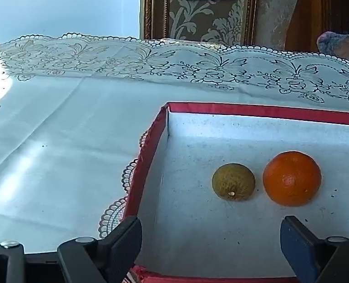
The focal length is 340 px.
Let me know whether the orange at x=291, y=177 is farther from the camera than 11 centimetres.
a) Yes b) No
a

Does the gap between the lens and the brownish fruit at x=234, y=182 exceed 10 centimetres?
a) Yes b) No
a

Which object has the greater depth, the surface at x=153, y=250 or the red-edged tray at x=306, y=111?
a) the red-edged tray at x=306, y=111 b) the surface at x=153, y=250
a

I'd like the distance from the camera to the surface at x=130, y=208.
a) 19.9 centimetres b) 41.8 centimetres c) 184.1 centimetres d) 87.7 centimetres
a

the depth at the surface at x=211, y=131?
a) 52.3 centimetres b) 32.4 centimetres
b

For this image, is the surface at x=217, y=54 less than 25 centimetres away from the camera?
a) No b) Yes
a

